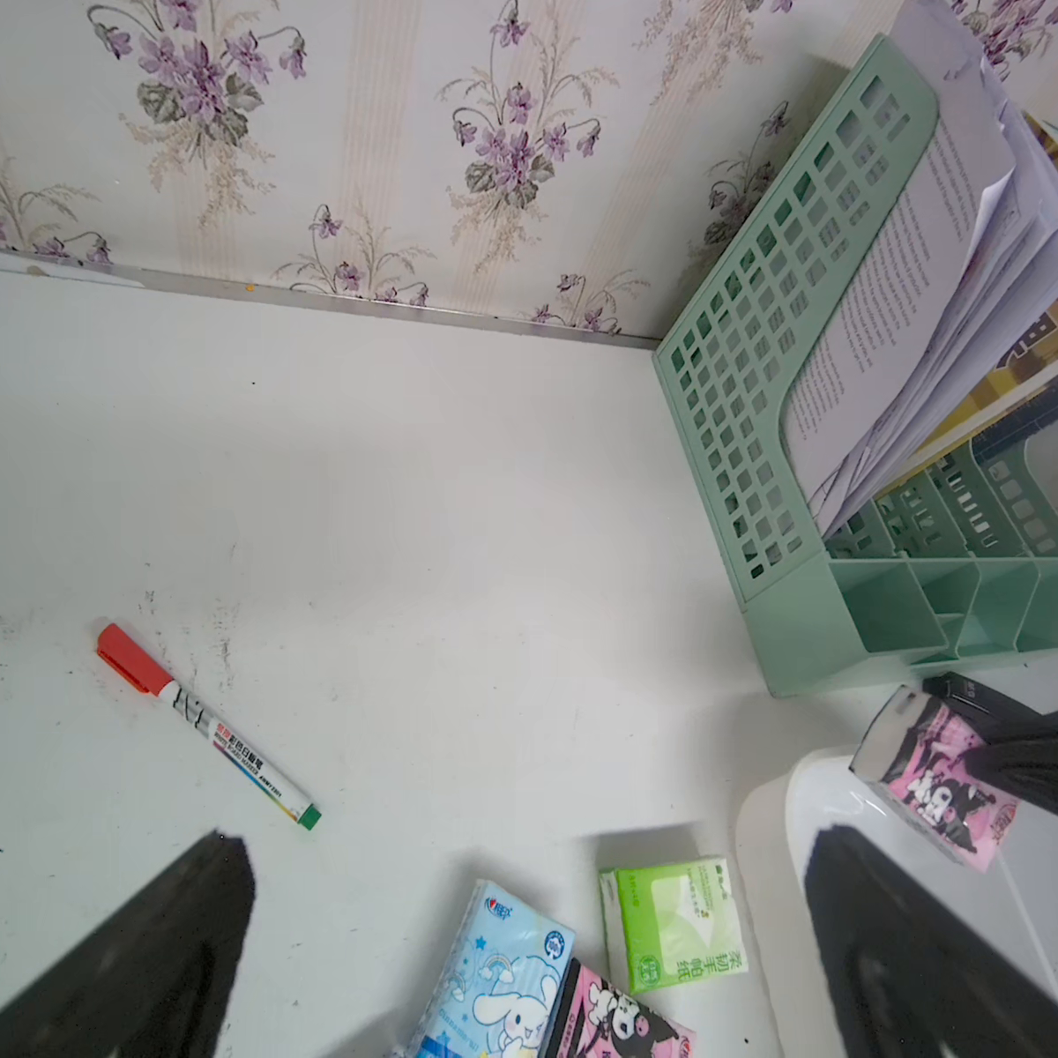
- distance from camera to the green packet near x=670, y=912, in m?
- Approx. 0.322 m
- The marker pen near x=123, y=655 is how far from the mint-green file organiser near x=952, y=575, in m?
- Approx. 0.570 m
